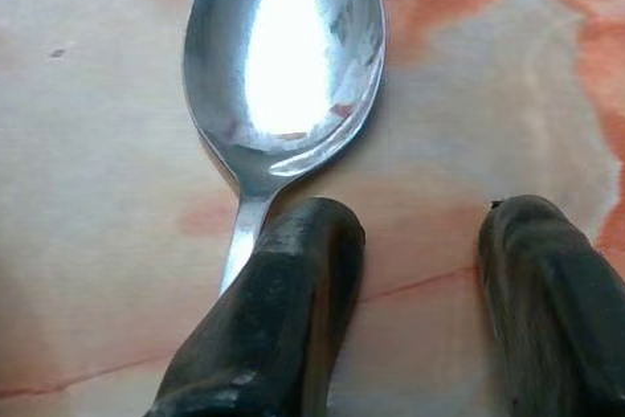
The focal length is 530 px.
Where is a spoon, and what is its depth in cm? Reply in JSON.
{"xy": [284, 70], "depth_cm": 11.9}
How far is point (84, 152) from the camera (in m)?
0.10
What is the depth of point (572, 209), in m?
0.12
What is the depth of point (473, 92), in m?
0.12
